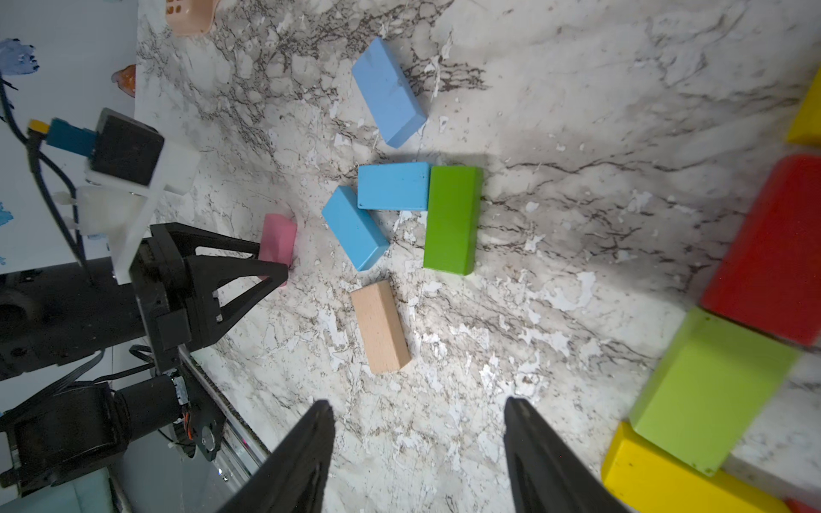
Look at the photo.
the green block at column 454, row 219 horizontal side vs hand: right
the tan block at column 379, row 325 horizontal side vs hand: left
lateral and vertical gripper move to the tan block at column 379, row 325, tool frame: left: 2.5 cm and down: 4.9 cm
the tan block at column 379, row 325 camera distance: 20.9 cm
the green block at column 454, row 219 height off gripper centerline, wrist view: up: 2.9 cm
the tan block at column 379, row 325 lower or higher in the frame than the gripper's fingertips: higher
